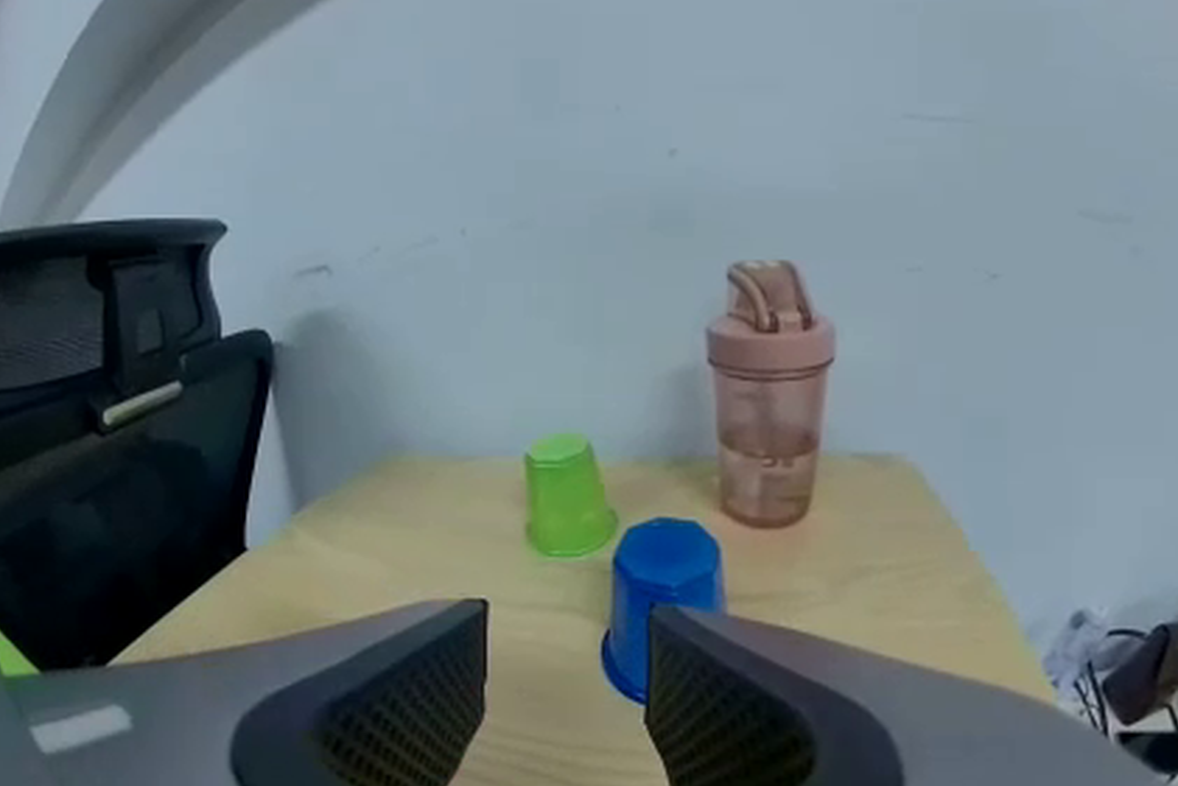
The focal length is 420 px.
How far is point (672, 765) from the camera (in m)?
0.088
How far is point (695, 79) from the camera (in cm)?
31.1
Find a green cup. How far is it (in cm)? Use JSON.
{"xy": [566, 496], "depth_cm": 29.1}
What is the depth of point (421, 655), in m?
0.069
